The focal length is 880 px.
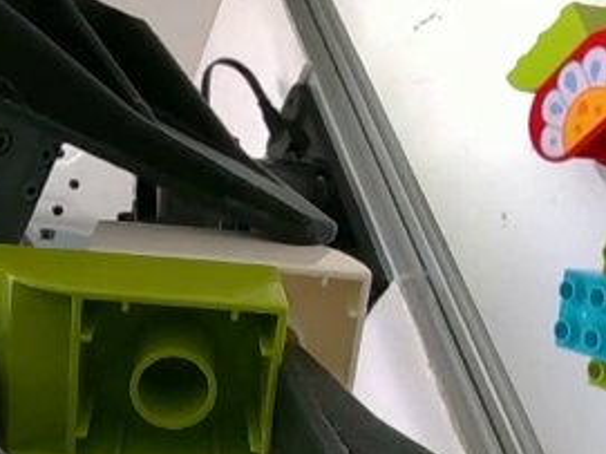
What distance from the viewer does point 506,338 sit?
1.501 ft

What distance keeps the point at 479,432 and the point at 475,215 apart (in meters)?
0.11

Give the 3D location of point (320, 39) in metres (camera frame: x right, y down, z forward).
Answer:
(0.011, -0.140, 0.668)

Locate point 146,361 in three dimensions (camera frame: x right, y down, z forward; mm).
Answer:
(-23, 20, 126)

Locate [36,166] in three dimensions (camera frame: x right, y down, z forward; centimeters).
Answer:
(-6.2, -1.4, 20.0)

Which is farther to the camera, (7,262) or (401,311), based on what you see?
(401,311)

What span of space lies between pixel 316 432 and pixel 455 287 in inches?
16.13

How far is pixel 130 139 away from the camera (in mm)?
154

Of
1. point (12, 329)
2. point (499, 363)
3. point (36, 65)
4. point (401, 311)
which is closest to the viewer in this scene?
point (12, 329)

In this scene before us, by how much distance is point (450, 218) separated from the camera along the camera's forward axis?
0.51 metres

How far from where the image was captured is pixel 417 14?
21.65 inches

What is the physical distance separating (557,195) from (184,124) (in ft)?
0.93

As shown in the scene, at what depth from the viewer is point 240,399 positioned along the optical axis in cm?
13.7

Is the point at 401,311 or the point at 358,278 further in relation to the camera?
the point at 401,311

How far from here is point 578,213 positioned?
41.8 centimetres

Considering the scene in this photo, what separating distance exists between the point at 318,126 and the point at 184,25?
0.27 meters

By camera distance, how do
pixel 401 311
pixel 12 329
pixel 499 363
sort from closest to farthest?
pixel 12 329
pixel 499 363
pixel 401 311

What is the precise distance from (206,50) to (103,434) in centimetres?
77.0

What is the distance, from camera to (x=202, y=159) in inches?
6.23

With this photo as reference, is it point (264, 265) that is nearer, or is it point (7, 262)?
point (7, 262)

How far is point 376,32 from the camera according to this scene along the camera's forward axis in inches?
23.31

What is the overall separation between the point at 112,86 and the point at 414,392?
14.54 inches

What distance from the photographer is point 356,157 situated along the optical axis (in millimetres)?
591
